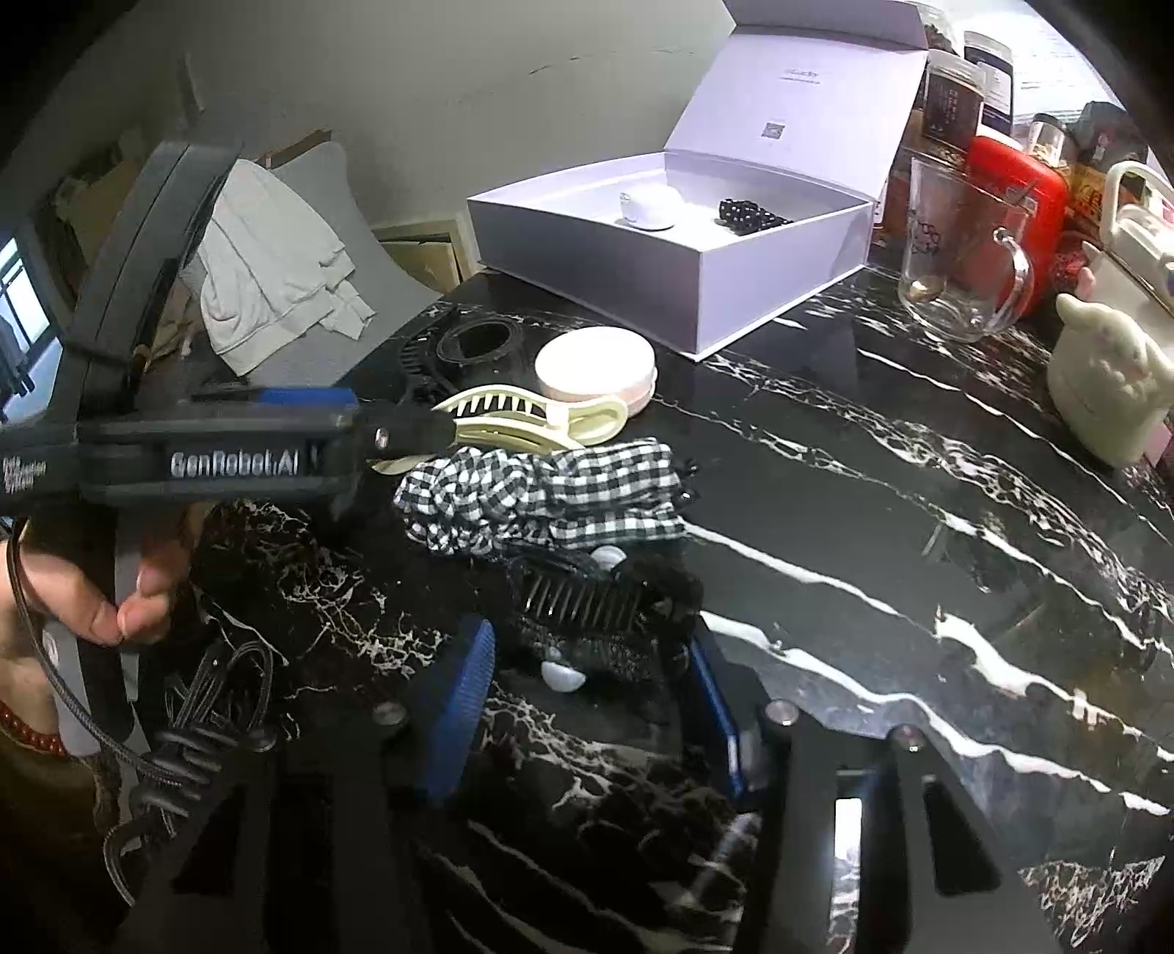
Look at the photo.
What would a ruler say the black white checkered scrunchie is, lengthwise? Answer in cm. 9.3
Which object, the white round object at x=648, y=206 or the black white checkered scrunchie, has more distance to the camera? white round object
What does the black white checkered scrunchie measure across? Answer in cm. 2.7
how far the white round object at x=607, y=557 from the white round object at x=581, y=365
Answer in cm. 9.0
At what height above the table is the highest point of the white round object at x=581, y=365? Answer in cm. 2.2
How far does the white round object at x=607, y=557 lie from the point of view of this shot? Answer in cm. 13.1
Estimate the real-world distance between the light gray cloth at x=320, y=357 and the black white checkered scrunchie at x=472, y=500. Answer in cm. 78.6
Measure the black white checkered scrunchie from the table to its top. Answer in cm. 3.3
